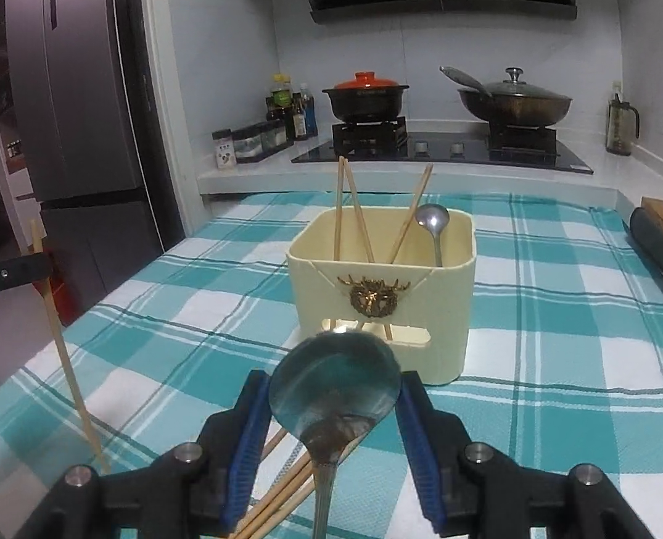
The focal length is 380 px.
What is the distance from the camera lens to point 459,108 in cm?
117.4

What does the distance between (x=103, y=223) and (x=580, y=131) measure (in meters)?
1.675

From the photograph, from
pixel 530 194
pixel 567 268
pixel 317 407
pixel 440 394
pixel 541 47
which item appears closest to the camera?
pixel 317 407

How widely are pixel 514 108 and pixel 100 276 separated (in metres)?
1.523

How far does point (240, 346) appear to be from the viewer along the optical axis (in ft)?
1.365

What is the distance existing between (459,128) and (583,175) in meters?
0.577

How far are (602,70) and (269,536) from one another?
144.5 cm

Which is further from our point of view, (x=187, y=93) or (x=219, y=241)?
(x=187, y=93)

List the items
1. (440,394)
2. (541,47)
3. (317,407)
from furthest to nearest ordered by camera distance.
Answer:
(541,47) → (440,394) → (317,407)

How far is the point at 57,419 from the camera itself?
12.42 inches

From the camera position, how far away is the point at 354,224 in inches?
16.05

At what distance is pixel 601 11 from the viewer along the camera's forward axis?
2.595ft

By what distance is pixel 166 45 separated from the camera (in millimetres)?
774

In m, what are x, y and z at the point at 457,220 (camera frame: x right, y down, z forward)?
(0.126, -0.049, 0.364)

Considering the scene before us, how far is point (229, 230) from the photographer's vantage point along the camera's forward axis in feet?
2.423

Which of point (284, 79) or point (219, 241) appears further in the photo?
point (284, 79)

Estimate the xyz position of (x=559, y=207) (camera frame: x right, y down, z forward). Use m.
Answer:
(0.459, -0.128, 0.660)

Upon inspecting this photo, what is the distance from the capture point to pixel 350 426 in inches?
4.07

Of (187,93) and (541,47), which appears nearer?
(187,93)

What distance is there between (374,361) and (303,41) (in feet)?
4.703

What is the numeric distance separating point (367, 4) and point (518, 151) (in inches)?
27.10

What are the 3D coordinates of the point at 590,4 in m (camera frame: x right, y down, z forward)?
(0.855, -0.887, 0.796)

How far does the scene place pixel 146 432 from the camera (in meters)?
0.306
